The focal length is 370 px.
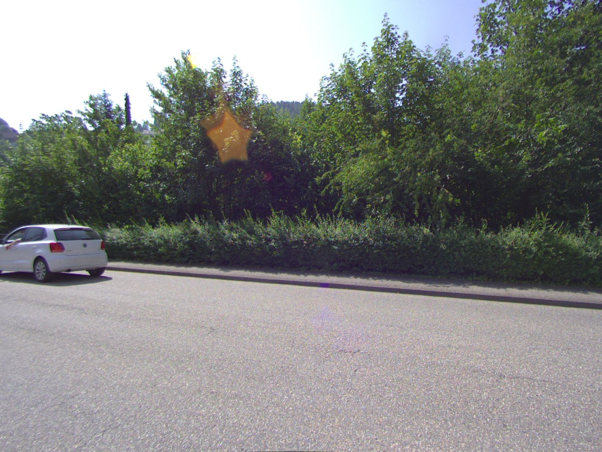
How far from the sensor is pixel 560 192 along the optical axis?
10.1 m

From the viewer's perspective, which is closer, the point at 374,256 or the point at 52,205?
the point at 374,256

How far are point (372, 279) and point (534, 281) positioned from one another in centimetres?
349

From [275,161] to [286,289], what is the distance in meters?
6.44

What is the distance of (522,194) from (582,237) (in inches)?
115

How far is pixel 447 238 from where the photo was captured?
8.86m

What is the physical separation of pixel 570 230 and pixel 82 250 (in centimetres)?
1216

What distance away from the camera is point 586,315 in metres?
5.79

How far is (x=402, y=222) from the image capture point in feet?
37.8

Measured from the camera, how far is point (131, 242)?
1380 centimetres

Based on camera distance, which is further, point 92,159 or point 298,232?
point 92,159

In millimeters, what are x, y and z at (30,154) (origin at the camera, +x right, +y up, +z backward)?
(-13165, 3334, -17846)

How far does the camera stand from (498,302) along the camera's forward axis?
6.73 metres

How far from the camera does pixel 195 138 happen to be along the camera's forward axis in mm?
13884

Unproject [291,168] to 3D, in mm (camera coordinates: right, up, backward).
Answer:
(-374, 1992, -13525)

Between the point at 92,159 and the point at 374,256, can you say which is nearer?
the point at 374,256

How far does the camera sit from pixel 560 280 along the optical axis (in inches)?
317

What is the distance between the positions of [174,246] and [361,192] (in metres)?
6.73

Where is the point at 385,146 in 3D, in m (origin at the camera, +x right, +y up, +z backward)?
(2.61, 2.35, -11.55)

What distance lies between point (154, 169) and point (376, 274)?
11.8 m

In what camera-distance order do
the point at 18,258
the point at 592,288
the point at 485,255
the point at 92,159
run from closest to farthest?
the point at 592,288, the point at 485,255, the point at 18,258, the point at 92,159

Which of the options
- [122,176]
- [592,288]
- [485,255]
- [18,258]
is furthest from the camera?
[122,176]

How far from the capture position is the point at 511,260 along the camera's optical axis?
329 inches
